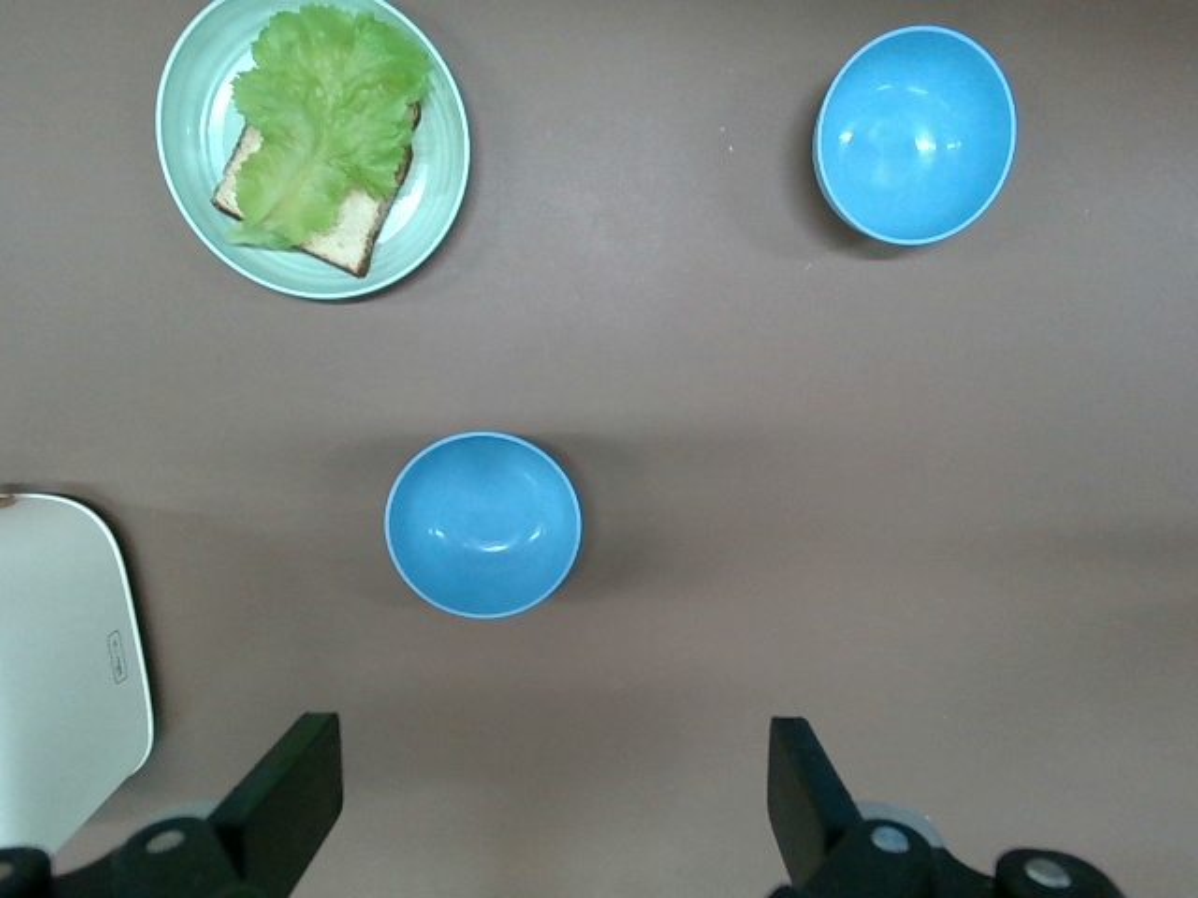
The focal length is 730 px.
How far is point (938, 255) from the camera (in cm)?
53.6
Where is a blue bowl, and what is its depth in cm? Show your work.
Position in the image: (912, 150)
Edge pixels: (830, 92), (1004, 179)
Size in pixels = √((1004 − 830)² + (179 − 92)²) = 195 px
True size ≈ 12.9 cm
Distance = focal length × true size ÷ size in pixels = 730 × 12.9 ÷ 195 = 48.3 cm
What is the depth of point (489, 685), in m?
0.584
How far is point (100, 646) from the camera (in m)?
0.497
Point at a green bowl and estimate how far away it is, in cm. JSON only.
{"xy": [197, 122], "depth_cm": 47.8}
